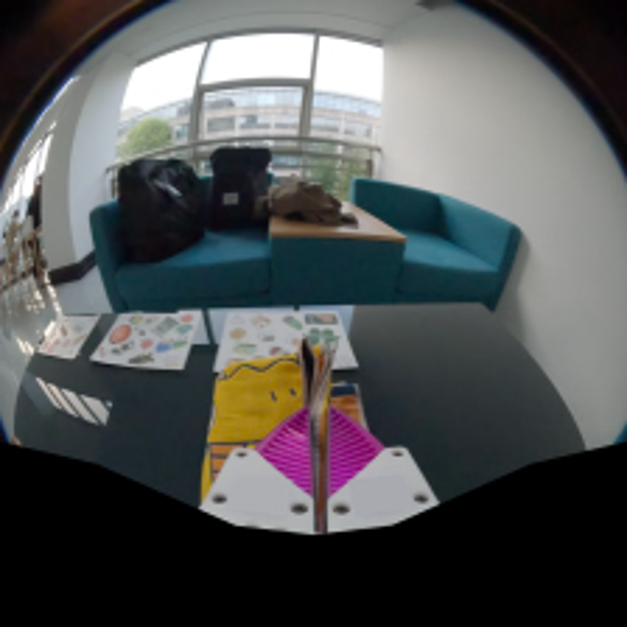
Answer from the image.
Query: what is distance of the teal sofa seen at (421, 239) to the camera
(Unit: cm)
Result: 116.1 centimetres
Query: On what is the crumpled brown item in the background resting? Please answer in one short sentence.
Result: The crumpled brown item is resting on the wooden surface between the teal seats.
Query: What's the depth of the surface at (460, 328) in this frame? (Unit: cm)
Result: 45.7 centimetres
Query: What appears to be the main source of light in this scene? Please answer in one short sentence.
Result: The scene appears to be lit mainly by daylight from the large window.
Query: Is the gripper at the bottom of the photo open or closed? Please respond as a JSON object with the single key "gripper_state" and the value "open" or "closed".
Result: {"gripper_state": "closed"}
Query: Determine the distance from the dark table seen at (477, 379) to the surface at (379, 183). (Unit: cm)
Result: 126.8 centimetres
